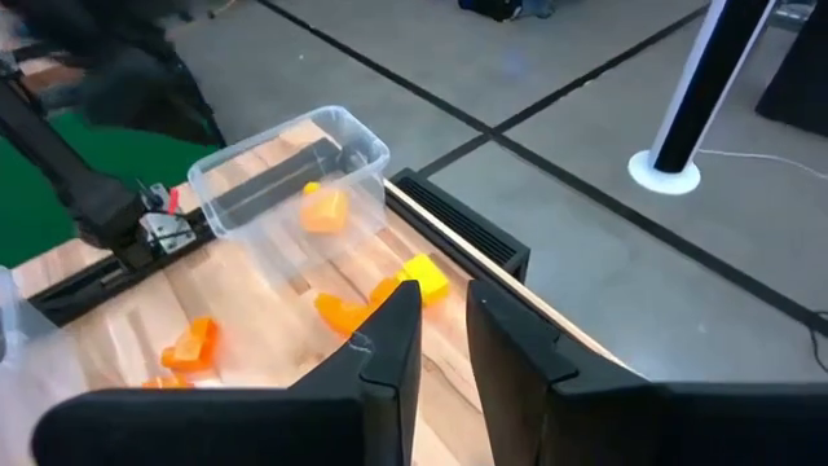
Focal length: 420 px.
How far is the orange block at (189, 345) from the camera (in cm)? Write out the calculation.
True size ≈ 5.5 cm
Edge pixels: (189, 328), (189, 370)
Size in the image = 370 − 328 = 42 px
Depth = focal length × true size / size in the image = 420 × 5.5 / 42 = 55.0 cm
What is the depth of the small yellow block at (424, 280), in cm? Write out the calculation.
True size ≈ 7.3 cm
Edge pixels: (406, 262), (443, 298)
Size in the image = √((443 − 406)² + (298 − 262)²) = 52 px
Depth = focal length × true size / size in the image = 420 × 7.3 / 52 = 59.0 cm
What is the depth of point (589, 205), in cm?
182.7
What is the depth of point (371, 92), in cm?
260.7
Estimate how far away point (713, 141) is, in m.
2.023
